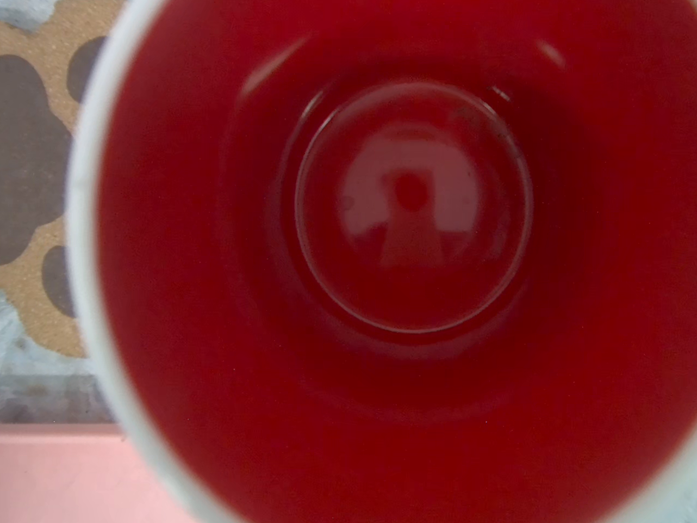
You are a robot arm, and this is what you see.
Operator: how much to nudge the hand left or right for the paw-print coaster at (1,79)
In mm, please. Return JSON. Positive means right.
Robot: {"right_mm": -136}
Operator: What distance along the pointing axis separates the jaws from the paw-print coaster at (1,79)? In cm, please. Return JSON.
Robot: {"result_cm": 7}
